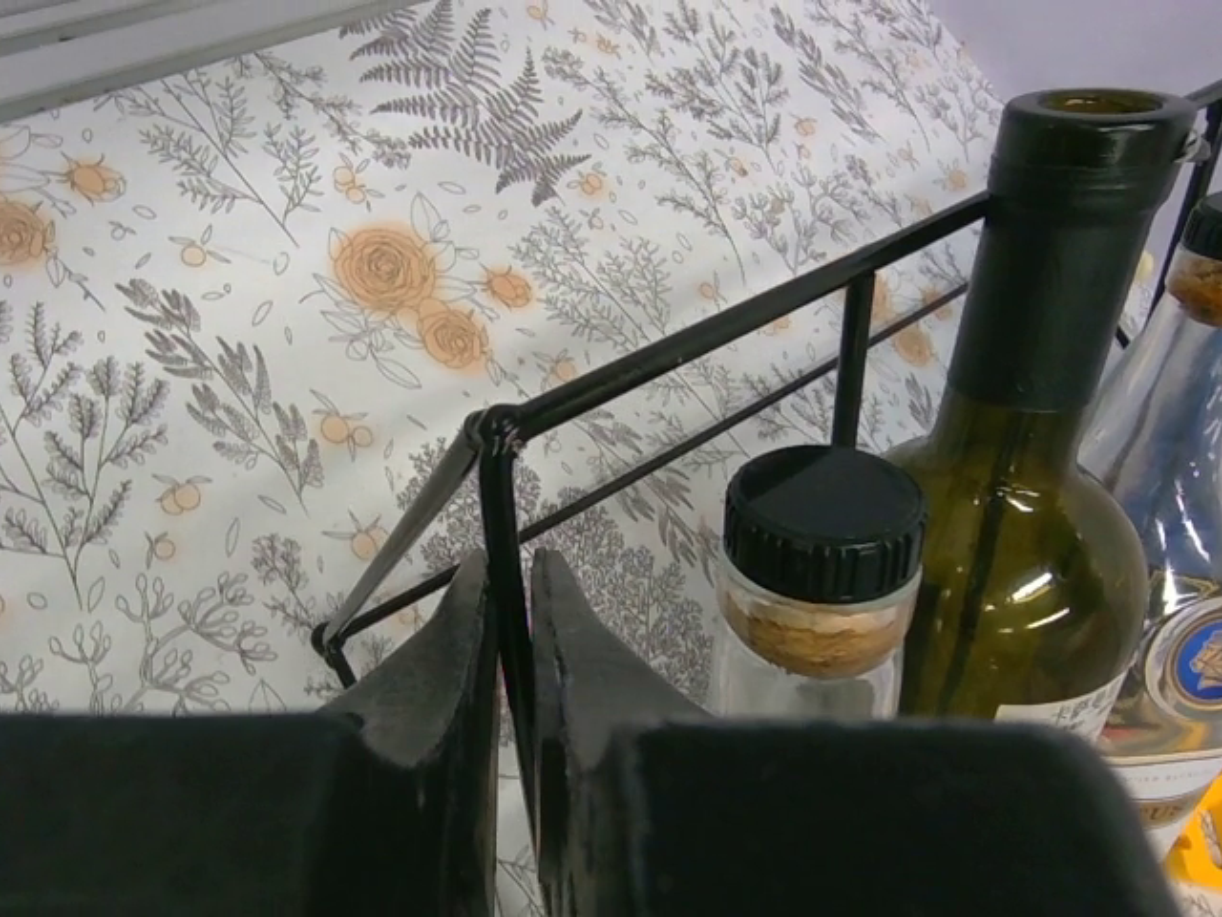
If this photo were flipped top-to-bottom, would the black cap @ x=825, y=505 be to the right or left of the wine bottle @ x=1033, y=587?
left
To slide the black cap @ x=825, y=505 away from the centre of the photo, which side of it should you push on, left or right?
left
